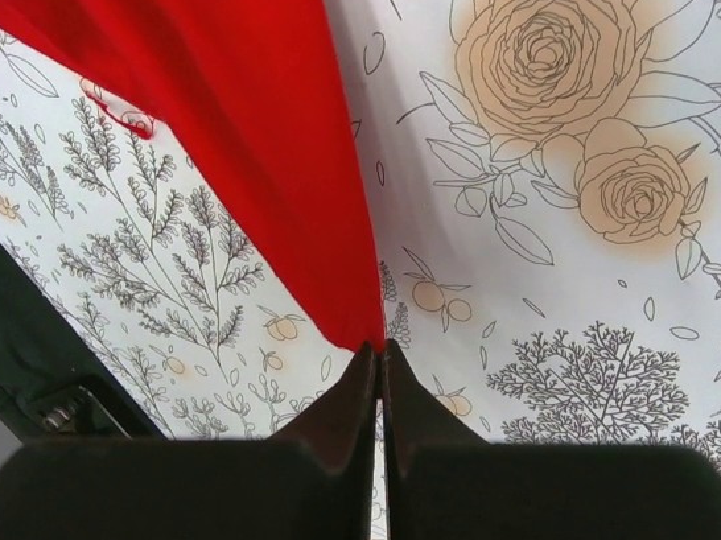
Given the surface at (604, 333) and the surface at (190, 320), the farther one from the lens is the surface at (190, 320).
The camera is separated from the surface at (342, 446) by 75 millimeters.
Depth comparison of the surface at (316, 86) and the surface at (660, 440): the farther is the surface at (660, 440).
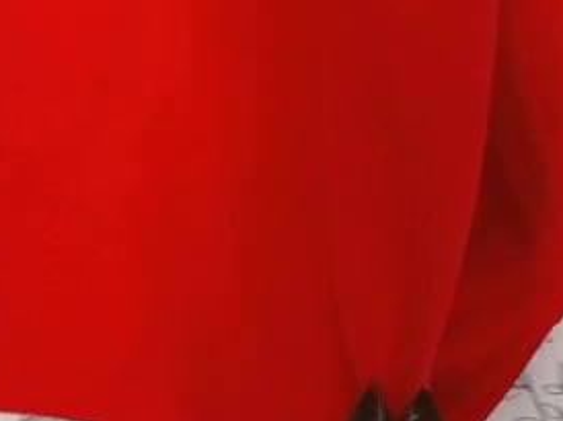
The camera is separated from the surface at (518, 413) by 194 millimeters.
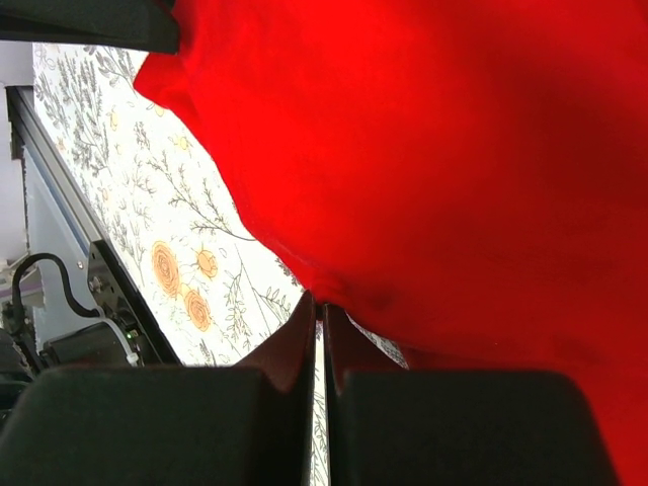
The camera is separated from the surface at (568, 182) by 91 millimeters.
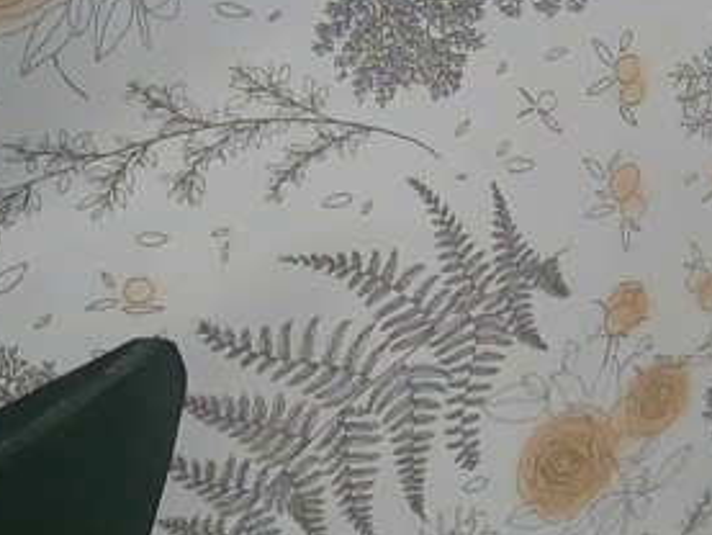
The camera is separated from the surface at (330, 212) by 287 millimeters.
